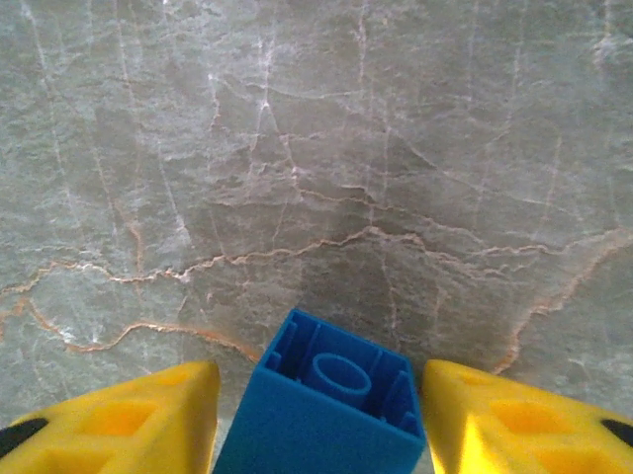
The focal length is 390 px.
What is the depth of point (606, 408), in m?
0.089
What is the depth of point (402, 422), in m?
0.071
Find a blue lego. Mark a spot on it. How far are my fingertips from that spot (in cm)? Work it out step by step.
Where the fingertips would meet: at (322, 378), depth ≈ 9.3 cm
Blue lego: at (328, 405), depth ≈ 6.5 cm
Ahead = object depth − fingertip depth = 6.5 − 9.3 = -2.8 cm
Right of the fingertips ≈ 0.1 cm
Down from the fingertips ≈ -0.6 cm
Straight-line distance = √(ahead² + right² + down²) = √((-2.8)² + 0.1² + (-0.6)²) = 2.9 cm
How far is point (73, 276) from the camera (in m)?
0.103
